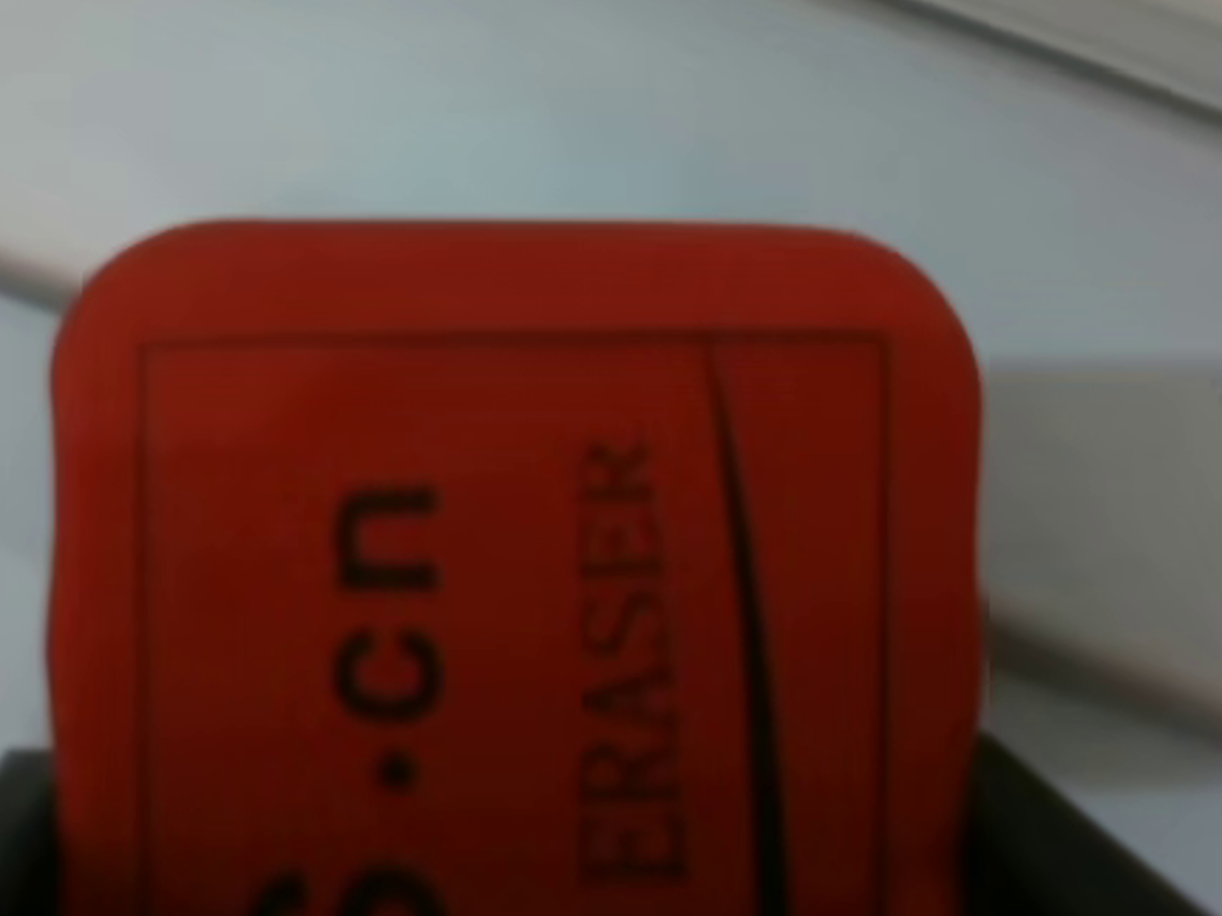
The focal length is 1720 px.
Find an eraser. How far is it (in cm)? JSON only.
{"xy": [517, 648], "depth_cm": 11.1}
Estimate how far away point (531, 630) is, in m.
0.111
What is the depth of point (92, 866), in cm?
11.0
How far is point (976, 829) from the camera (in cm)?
11.3
